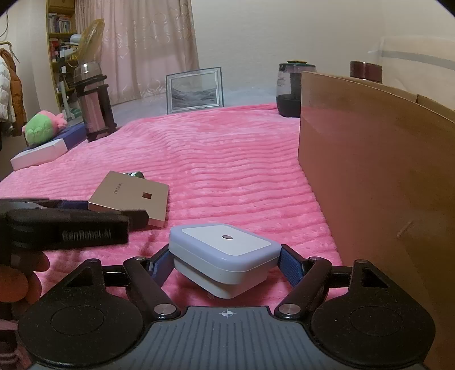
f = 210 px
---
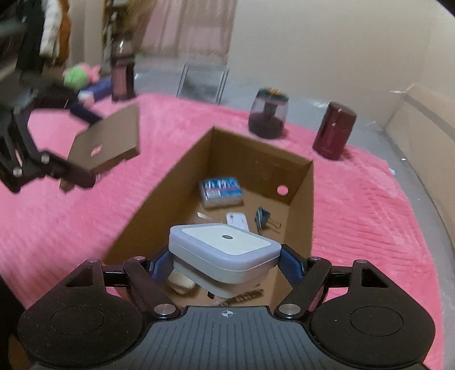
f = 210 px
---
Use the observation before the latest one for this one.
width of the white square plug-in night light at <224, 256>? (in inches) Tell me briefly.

Just about 2.4 in.

